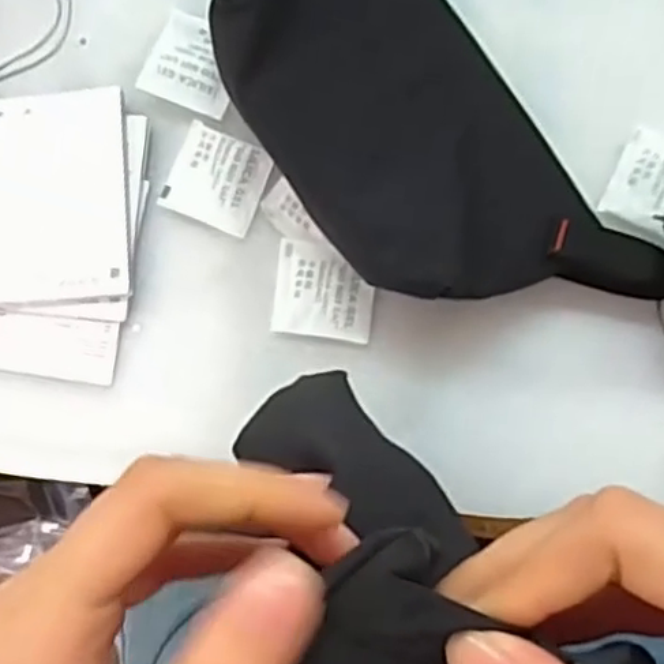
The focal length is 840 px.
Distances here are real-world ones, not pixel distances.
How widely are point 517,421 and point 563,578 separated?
0.177 meters

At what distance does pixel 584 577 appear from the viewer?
0.542 feet

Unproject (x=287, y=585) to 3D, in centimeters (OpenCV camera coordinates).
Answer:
(-0.9, 5.0, 16.4)

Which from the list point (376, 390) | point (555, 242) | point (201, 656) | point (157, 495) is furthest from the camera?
point (376, 390)

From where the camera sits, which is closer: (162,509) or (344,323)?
(162,509)

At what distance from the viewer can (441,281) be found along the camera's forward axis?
0.306 meters

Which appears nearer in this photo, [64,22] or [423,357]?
[423,357]

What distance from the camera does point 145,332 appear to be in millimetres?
375

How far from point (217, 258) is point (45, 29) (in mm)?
133

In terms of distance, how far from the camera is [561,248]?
1.055ft

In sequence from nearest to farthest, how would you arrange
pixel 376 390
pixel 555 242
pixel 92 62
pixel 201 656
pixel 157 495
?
pixel 201 656 → pixel 157 495 → pixel 555 242 → pixel 376 390 → pixel 92 62

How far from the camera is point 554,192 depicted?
0.330 meters

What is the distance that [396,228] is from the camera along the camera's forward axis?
0.315m

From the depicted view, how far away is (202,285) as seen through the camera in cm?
37.4

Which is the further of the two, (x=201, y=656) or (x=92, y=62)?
(x=92, y=62)

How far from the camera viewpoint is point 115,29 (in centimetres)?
39.1

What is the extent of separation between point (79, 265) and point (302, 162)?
114 mm

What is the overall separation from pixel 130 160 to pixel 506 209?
168 mm

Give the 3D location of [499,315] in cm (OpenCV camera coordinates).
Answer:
(7.1, -0.7, 35.0)

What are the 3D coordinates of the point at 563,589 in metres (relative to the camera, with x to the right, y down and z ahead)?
(0.048, 0.053, 0.167)

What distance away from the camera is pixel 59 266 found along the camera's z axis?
0.375 m

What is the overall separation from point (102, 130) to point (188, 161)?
1.62 inches

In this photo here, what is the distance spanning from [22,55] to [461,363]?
0.244m
